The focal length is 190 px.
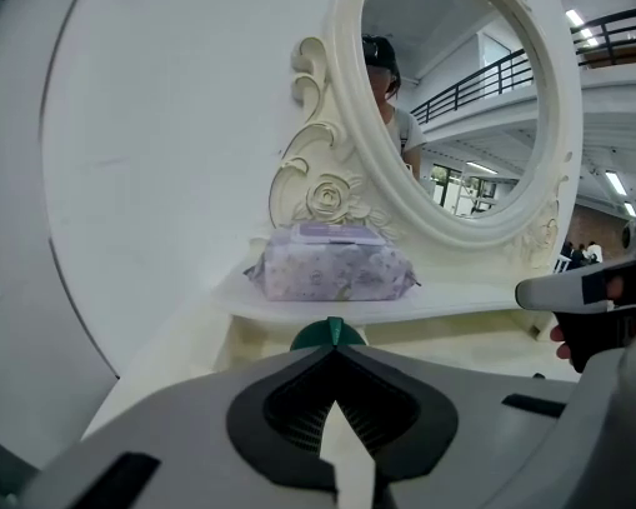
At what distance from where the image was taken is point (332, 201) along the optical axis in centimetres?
24.6

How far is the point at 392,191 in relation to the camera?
0.25 metres

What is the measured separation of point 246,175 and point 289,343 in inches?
9.35

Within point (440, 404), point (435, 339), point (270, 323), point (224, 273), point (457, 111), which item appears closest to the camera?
point (440, 404)

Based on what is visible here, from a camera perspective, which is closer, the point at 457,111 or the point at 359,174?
the point at 359,174

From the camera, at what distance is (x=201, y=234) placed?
0.30 metres

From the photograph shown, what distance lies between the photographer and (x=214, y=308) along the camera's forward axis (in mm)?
192

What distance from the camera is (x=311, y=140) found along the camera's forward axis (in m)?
0.23

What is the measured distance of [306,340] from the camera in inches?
5.00

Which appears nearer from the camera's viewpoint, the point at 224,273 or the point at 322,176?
the point at 322,176

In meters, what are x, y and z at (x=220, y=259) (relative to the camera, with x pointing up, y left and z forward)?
(-0.009, 0.171, 0.315)

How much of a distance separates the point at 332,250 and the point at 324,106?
0.20 meters

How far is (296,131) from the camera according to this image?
23.0 centimetres

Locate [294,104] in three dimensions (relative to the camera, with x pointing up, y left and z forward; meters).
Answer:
(0.203, 0.035, 0.217)

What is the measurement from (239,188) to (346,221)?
0.17m

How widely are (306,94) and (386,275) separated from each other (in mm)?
252

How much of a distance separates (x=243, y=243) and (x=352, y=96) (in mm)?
269

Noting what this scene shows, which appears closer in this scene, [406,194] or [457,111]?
[406,194]

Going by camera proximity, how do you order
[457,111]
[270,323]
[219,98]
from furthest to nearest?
[457,111] > [219,98] > [270,323]

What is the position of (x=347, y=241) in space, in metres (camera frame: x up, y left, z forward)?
(0.012, -0.029, 0.183)

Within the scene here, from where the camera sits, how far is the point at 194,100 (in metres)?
0.22

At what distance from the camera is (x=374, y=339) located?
263 millimetres

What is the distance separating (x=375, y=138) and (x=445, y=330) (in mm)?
331
